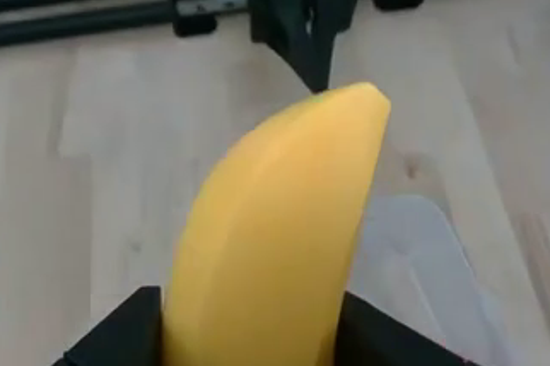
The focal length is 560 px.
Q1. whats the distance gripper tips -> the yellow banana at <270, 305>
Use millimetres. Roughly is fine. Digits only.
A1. 27

